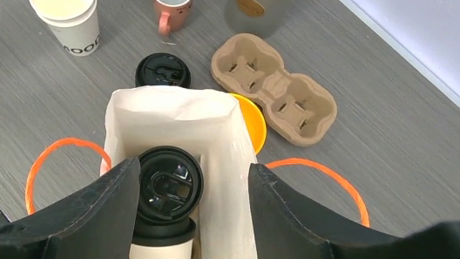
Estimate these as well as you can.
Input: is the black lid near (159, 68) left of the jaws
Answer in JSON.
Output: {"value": true}
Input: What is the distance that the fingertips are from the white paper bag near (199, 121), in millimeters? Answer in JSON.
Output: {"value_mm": 184}
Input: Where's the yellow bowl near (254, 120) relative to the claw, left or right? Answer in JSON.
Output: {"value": "right"}
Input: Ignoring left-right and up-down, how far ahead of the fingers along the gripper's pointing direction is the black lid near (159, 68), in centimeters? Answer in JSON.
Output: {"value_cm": 34.3}
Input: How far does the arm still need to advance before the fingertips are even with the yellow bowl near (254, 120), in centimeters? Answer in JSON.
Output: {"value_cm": 26.8}
